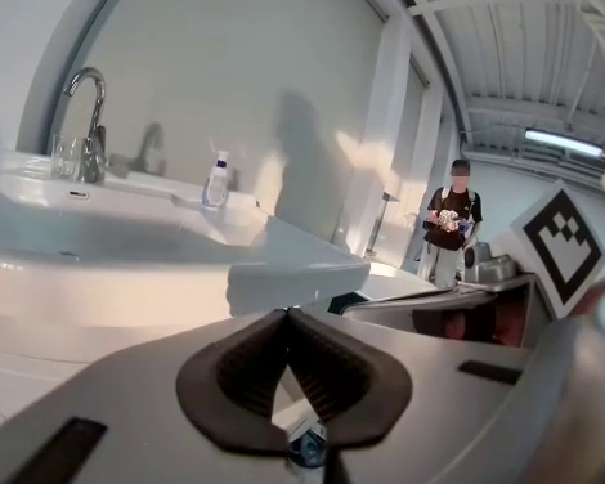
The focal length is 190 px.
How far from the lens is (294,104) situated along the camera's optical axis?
2.511 ft

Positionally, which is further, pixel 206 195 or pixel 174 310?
pixel 206 195

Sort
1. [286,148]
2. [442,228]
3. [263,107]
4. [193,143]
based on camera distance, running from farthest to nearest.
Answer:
[442,228]
[286,148]
[263,107]
[193,143]

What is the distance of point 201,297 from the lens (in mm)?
146

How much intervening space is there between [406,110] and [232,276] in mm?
2027

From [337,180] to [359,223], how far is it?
0.302 metres

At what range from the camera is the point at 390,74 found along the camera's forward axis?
98.1 centimetres

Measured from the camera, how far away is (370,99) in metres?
1.084

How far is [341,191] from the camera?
1195mm

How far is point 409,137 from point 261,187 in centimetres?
163.7

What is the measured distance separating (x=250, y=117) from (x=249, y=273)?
741 millimetres

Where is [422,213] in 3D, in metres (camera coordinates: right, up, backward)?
(1.225, 0.271, -1.806)

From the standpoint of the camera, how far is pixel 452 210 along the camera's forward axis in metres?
1.415

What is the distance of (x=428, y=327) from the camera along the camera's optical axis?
10.8cm

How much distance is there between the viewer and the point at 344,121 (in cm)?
100.3

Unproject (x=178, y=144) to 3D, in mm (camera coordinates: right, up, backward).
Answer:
(-426, 330, -538)

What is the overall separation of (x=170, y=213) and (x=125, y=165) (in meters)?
0.310

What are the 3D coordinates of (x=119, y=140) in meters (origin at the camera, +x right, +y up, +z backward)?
(-0.577, 0.307, -0.407)

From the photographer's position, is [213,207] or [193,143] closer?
[213,207]

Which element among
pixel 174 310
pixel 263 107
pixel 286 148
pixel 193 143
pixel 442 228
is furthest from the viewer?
pixel 442 228

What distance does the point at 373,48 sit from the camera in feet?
3.110

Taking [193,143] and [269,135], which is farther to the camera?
[269,135]

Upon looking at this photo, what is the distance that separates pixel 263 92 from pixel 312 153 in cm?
39.1
